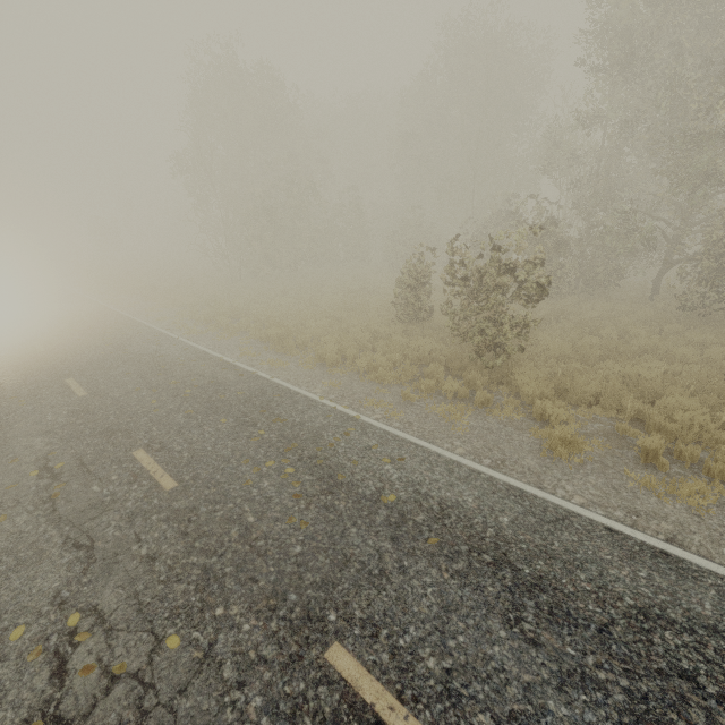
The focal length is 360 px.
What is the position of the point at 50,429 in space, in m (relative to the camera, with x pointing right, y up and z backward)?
(-6.28, -1.36, -7.30)

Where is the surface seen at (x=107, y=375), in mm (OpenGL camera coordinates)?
(-6920, -353, -9820)

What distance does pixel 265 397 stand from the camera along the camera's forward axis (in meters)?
8.59

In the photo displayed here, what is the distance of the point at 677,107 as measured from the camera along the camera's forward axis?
12367mm

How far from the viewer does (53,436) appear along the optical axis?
23.2ft

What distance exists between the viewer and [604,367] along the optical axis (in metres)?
9.96

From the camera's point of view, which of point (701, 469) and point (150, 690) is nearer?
point (150, 690)

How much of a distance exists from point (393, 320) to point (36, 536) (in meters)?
11.6

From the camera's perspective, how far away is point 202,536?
15.6 feet

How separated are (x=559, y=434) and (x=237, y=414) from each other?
6437mm

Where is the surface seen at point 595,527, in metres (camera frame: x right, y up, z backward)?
(3.14, -2.23, -4.89)

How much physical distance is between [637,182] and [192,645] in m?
22.1

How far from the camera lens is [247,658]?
3.42 m

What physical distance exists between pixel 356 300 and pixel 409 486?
13.1m

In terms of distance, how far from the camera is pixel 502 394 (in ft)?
29.4

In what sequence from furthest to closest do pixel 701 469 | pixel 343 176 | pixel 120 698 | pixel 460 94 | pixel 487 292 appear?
pixel 343 176 → pixel 460 94 → pixel 487 292 → pixel 701 469 → pixel 120 698

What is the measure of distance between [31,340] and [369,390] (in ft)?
41.3

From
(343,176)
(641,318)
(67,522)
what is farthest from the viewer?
(343,176)

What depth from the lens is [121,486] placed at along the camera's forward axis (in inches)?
224

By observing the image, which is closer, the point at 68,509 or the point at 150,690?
the point at 150,690

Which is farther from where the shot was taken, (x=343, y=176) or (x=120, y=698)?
(x=343, y=176)

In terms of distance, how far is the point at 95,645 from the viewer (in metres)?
3.57

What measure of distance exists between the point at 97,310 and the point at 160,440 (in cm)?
1426
